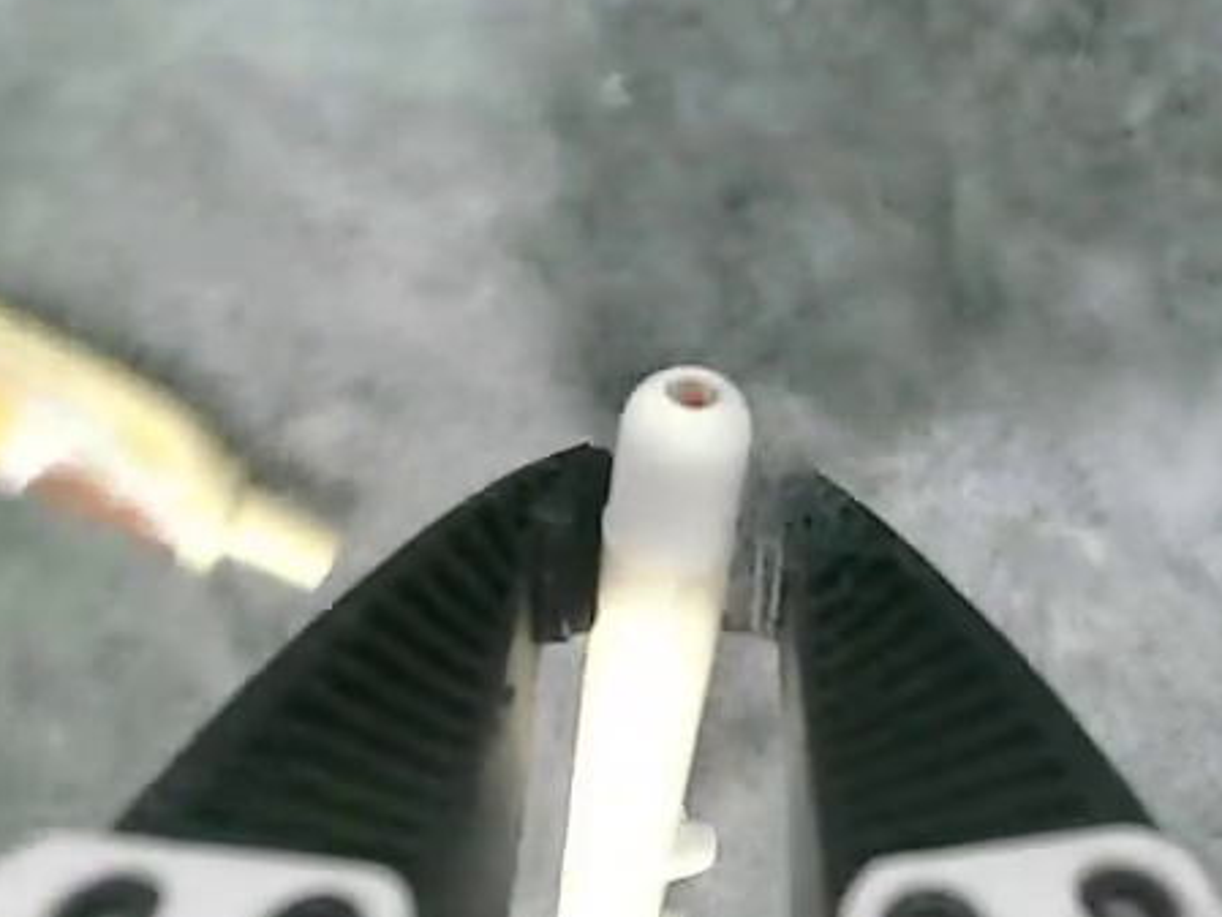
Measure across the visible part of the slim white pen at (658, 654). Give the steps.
True span ≈ 1.3 cm
Endpoints: (587, 647), (714, 660)
Span in the image = √((714 − 587)² + (660 − 647)²) = 128 px
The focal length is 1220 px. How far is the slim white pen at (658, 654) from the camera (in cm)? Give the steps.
Distance from the camera = focal length × true span ÷ span in the image = 1220 × 1.3 ÷ 128 = 12.4 cm
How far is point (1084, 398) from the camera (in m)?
0.129
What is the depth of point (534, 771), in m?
0.151
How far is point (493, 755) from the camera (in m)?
0.091
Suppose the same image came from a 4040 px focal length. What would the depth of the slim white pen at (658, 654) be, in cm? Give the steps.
Distance from the camera = focal length × true span ÷ span in the image = 4040 × 1.3 ÷ 128 = 41.0 cm
